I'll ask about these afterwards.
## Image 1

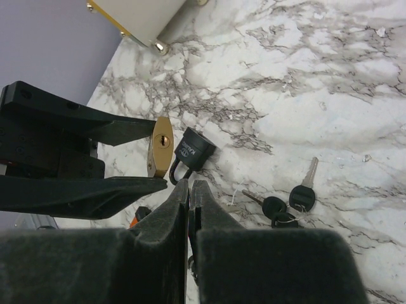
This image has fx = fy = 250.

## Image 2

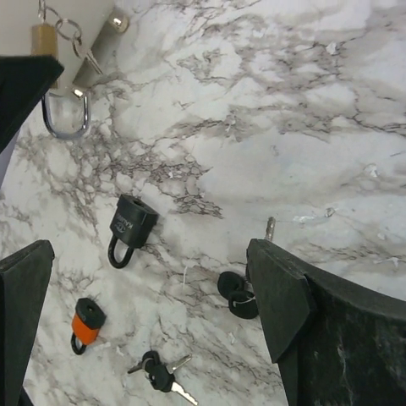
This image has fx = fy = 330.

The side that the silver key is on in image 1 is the right.
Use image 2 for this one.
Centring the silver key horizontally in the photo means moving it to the right.
